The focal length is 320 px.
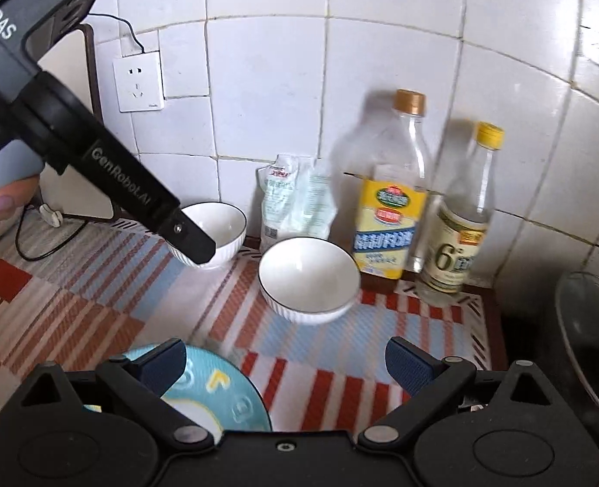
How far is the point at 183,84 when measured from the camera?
383 millimetres

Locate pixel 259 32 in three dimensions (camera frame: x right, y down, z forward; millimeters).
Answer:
(-44, -253, 321)

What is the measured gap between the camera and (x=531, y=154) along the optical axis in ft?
1.029

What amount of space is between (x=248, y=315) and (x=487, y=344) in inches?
12.54

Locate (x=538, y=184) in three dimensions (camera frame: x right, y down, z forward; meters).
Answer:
(0.313, -0.084, 0.331)

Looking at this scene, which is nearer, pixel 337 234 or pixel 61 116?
pixel 61 116

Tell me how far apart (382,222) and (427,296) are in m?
0.132

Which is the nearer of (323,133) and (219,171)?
(323,133)

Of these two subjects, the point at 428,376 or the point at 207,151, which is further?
the point at 207,151

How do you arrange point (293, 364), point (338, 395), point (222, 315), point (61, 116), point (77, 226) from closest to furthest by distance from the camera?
point (61, 116) → point (338, 395) → point (293, 364) → point (222, 315) → point (77, 226)

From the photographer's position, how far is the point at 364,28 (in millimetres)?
293

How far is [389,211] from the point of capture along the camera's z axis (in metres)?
0.350

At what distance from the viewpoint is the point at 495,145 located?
0.929ft

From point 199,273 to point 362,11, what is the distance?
0.398m

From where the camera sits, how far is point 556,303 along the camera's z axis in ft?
0.914

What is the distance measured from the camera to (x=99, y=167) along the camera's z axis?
0.109 m

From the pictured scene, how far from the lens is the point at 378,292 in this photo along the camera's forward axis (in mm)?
425

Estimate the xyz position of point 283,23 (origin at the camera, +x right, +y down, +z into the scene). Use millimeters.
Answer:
(-16, -256, 310)

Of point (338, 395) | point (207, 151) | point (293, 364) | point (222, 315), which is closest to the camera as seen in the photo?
point (338, 395)

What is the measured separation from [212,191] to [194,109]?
0.135 m

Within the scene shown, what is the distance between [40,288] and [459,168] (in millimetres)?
641

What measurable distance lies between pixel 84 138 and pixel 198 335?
0.993ft

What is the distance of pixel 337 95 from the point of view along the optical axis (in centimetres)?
35.1
